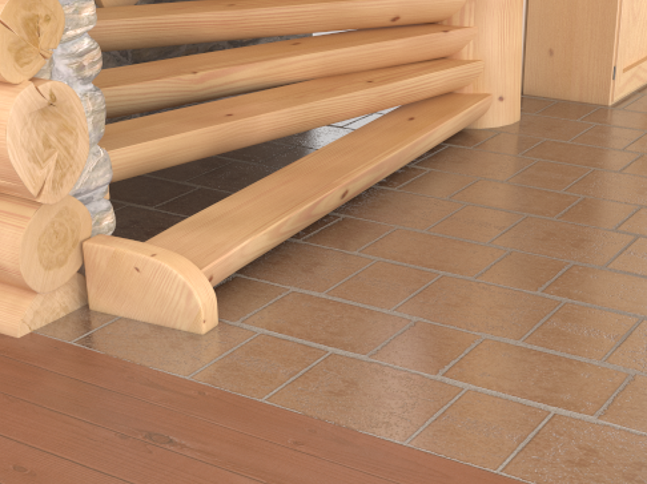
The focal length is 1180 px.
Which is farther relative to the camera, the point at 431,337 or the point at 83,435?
the point at 431,337

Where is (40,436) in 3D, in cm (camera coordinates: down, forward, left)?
(58, 352, 85)

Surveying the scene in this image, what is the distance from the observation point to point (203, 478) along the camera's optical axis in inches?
130

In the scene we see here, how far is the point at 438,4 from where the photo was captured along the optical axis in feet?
21.1

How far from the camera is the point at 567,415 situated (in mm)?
3598

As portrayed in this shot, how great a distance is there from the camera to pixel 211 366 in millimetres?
3948

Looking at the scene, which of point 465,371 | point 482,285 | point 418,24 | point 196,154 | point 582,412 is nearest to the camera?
point 582,412

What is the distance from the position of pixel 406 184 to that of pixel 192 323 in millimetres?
1895

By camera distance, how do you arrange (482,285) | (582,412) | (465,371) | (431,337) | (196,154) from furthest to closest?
1. (196,154)
2. (482,285)
3. (431,337)
4. (465,371)
5. (582,412)

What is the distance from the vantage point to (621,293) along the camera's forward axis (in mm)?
4483

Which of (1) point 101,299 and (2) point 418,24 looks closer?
(1) point 101,299

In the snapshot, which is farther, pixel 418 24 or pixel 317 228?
pixel 418 24

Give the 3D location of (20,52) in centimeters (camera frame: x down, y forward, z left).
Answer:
(-61, 392, 98)

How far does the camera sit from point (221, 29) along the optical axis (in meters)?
5.97

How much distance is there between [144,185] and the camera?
579 centimetres

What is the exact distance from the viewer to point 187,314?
4.18m

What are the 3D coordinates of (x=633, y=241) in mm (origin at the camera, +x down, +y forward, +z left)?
(-2, 5002, -1316)

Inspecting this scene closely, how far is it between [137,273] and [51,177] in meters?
0.46

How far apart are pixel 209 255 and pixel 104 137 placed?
2.70ft

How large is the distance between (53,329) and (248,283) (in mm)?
783

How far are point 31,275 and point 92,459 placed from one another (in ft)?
3.14

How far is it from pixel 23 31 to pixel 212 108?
1.53m

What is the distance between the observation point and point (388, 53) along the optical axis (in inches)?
245
